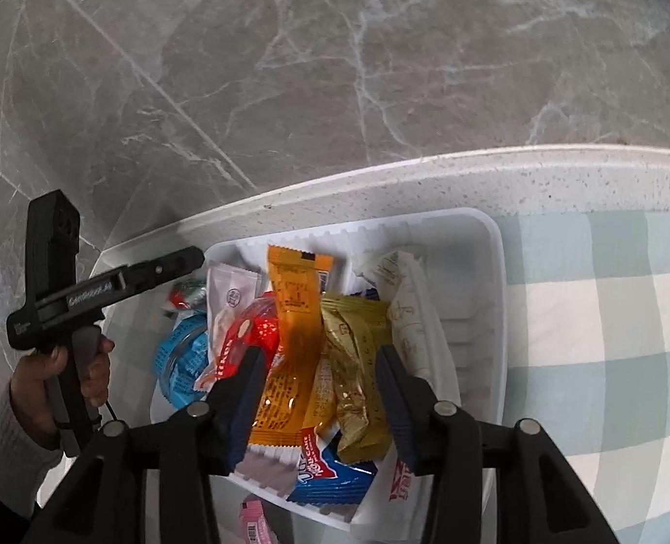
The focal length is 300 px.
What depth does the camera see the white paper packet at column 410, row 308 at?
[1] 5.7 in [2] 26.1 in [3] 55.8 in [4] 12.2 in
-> 1
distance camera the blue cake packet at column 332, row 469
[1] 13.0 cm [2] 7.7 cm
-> 1
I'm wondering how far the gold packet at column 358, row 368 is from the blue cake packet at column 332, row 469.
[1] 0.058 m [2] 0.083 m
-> 1
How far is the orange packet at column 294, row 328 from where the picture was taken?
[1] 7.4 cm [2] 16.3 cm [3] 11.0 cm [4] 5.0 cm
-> 2
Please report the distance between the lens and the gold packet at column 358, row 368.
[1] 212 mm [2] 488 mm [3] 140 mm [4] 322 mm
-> 3
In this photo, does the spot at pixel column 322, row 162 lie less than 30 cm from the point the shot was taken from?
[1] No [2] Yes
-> 2
